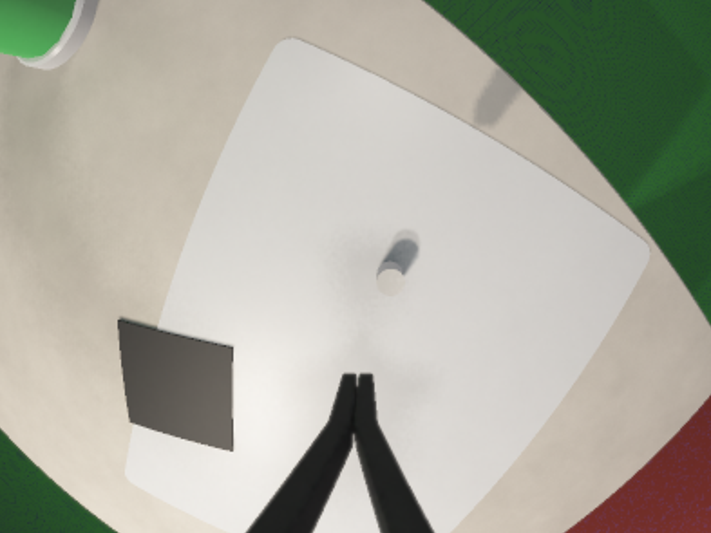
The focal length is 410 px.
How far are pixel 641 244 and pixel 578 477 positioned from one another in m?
0.232

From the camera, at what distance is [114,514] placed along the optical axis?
369 millimetres

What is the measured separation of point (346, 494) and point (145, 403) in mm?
194

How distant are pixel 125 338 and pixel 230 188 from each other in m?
0.157

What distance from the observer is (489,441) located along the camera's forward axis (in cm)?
30.8

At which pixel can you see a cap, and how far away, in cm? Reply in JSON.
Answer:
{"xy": [389, 279], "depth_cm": 25.6}

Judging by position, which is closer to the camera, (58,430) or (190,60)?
(190,60)

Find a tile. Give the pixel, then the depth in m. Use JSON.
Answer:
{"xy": [178, 385], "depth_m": 0.307}

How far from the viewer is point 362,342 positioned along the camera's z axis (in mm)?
290

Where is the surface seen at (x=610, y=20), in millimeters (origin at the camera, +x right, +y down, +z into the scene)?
(833, -817, 995)

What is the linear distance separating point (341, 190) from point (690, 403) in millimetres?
391

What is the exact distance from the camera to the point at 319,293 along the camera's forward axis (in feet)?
0.925

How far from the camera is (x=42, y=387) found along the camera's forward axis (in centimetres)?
32.7

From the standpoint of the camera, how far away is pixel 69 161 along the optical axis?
0.881 feet

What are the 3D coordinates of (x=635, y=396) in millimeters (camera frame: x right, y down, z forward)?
(249, 121, 294)

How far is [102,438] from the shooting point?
0.336 meters

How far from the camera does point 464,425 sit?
30.4 centimetres
